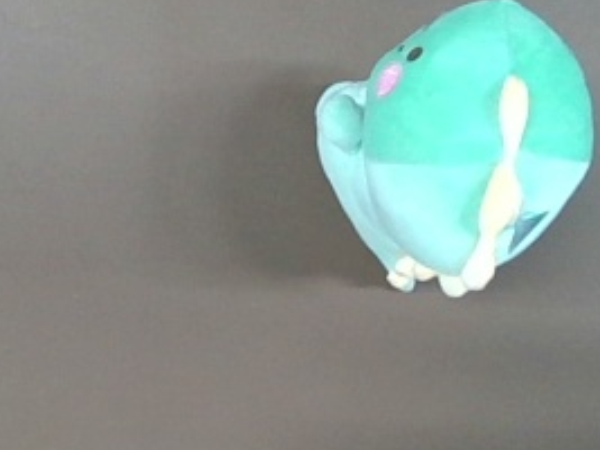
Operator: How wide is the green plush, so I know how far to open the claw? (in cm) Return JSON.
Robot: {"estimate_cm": 10.9}
